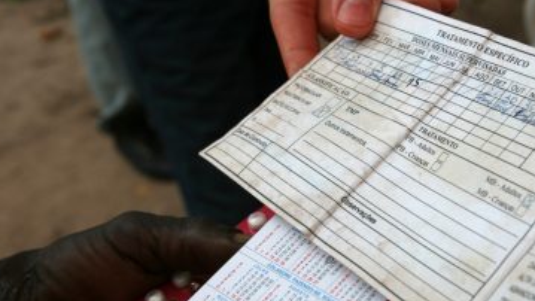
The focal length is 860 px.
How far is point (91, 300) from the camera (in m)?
0.616
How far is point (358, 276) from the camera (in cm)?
56.3
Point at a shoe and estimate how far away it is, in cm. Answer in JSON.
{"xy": [142, 148], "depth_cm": 151.7}
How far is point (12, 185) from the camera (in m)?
1.517
